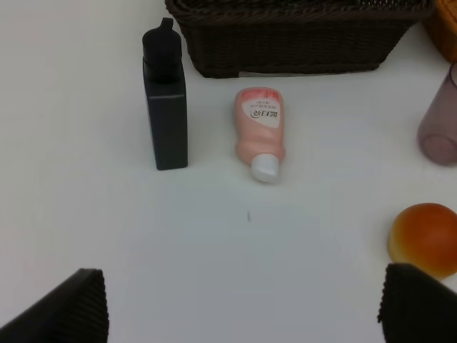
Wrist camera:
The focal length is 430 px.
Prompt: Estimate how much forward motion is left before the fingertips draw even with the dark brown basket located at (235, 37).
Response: 39 centimetres

